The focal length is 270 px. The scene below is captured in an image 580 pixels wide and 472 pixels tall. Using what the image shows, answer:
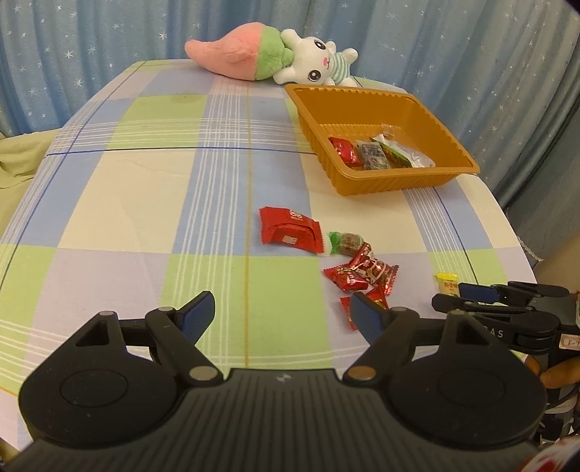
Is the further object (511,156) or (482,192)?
(511,156)

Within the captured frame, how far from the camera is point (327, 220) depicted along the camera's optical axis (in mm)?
312

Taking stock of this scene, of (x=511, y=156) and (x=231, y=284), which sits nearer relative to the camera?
(x=231, y=284)

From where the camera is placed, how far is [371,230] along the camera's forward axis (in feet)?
1.025

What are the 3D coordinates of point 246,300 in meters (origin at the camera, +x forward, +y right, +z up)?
(0.238, -0.034, -0.063)

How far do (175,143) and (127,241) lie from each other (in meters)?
0.174

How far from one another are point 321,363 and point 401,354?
0.163 meters

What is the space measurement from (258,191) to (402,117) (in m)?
0.344

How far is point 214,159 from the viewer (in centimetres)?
34.8

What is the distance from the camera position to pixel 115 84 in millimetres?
475

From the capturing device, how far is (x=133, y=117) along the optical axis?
390 millimetres

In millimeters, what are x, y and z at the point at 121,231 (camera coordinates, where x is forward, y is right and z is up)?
(259, -177, -1)

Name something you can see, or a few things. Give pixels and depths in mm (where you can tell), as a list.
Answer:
- darker blue drape (543,152)
- table (144,203): 287 mm

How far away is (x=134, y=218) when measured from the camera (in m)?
0.272

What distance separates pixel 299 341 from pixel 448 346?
0.173 meters

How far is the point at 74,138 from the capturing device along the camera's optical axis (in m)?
0.341

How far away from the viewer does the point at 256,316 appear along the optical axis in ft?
0.757

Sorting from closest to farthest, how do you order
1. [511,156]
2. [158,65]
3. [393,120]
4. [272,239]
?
1. [272,239]
2. [393,120]
3. [158,65]
4. [511,156]
